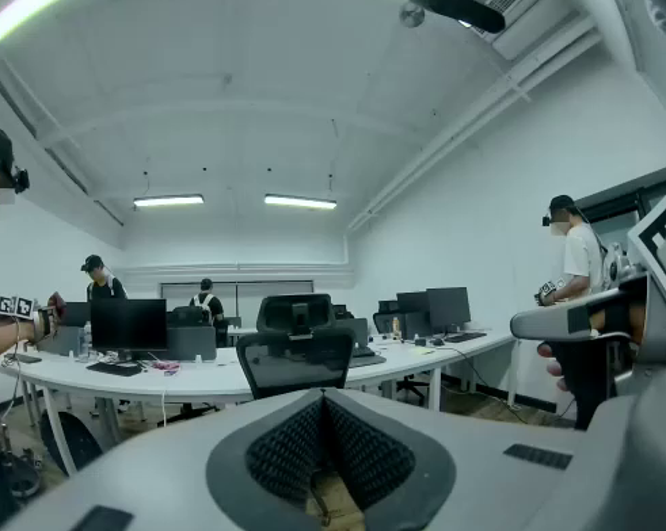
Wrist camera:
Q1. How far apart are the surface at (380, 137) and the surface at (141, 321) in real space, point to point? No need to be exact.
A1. Approx. 3.6 m.

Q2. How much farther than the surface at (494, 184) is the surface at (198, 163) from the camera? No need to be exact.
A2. Approx. 0.9 m.

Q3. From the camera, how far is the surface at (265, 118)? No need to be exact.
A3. Approx. 2.4 m.

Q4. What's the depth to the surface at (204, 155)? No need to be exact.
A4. Approx. 2.7 m.

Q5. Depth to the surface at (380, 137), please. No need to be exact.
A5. Approx. 2.9 m.

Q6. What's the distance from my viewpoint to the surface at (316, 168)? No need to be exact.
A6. Approx. 3.5 m.

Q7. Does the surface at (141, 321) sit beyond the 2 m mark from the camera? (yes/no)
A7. No.

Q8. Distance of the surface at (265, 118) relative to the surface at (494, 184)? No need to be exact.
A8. Approx. 2.9 m.

